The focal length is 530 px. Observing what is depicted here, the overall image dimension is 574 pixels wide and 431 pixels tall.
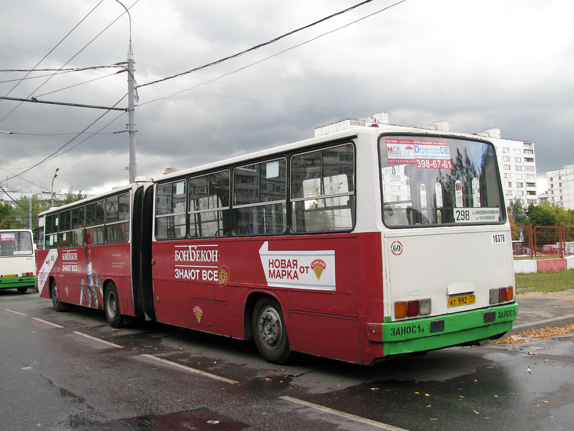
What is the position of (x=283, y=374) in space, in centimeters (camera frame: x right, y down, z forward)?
(-4, 214, 710)

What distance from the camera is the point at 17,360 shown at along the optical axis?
8.52 m

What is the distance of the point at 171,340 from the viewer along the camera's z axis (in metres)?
10.3

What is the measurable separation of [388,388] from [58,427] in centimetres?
358

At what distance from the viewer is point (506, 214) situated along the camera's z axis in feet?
24.6

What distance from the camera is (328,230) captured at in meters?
6.55

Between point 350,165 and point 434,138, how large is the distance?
1255mm

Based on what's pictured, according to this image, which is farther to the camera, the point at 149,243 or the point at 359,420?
the point at 149,243

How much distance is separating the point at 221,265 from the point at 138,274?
3516 millimetres

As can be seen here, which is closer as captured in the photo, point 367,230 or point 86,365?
point 367,230

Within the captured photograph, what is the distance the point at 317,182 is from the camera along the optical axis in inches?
267

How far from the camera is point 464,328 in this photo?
21.1ft

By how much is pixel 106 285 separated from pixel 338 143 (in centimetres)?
833

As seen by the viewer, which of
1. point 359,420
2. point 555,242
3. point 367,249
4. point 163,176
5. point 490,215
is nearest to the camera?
point 359,420

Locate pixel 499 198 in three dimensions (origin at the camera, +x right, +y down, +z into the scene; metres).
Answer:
(3.02, -0.24, 7.45)

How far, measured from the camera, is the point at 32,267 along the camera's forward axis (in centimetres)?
2464

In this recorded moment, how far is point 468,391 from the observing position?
19.3 ft

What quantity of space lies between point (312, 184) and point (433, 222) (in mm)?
1589

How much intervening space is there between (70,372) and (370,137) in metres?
5.39

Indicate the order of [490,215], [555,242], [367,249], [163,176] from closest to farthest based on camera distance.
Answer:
[367,249], [490,215], [163,176], [555,242]

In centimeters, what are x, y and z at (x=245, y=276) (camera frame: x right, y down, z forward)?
(-63, 92, 798)

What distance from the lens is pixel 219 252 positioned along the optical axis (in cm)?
858
